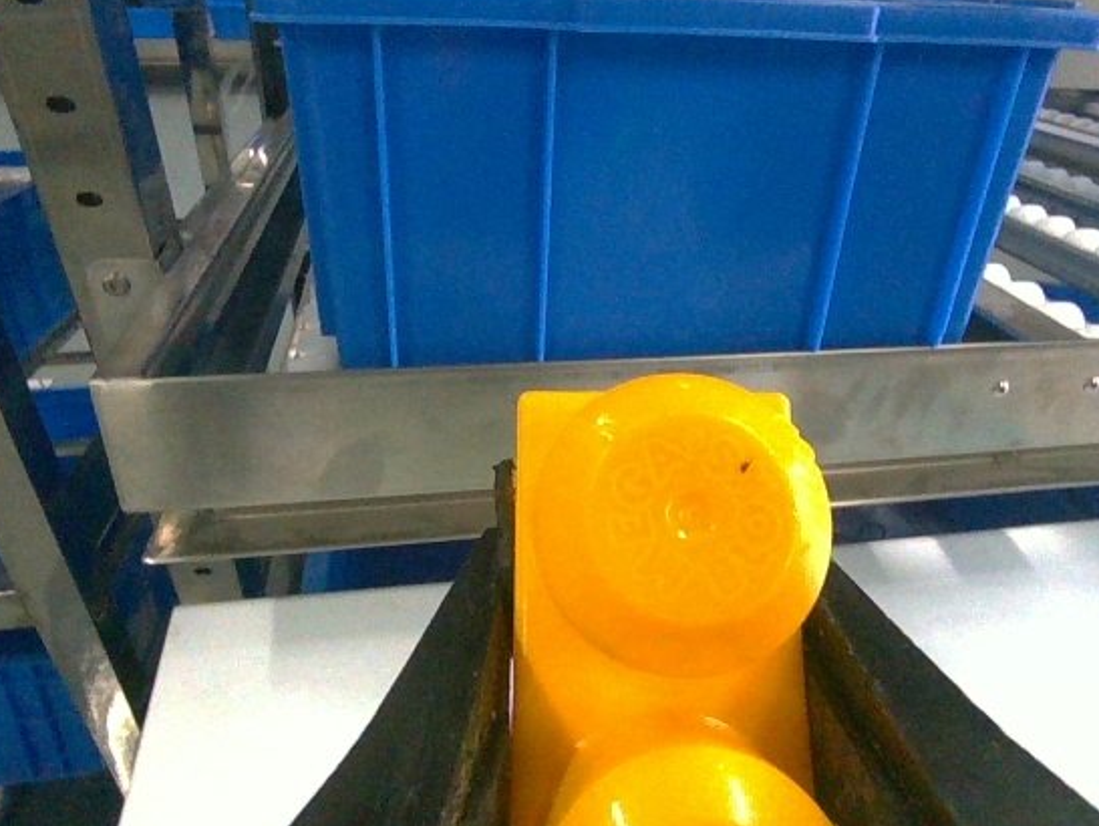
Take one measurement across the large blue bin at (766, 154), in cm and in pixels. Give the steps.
True span ≈ 32.4 cm
Edges: (303, 172), (1025, 144)
Apparent span = √((1025 − 303)² + (172 − 144)²) = 723 px
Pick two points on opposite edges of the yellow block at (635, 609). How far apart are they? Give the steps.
True span ≈ 2.7 cm
Edges: (516, 609), (810, 609)
Apparent span = 810 − 516 = 294 px
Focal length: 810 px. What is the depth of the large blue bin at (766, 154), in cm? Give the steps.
Depth = focal length × true span ÷ apparent span = 810 × 32.4 ÷ 723 = 36.3 cm
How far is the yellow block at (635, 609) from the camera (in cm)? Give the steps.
Depth = focal length × true span ÷ apparent span = 810 × 2.7 ÷ 294 = 7.4 cm
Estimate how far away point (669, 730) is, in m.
0.071
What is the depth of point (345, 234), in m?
0.339
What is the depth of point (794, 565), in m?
0.071
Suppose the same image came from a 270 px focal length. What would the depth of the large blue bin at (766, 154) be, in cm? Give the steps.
Depth = focal length × true span ÷ apparent span = 270 × 32.4 ÷ 723 = 12.1 cm
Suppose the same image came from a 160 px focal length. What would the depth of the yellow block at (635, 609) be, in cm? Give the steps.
Depth = focal length × true span ÷ apparent span = 160 × 2.7 ÷ 294 = 1.5 cm
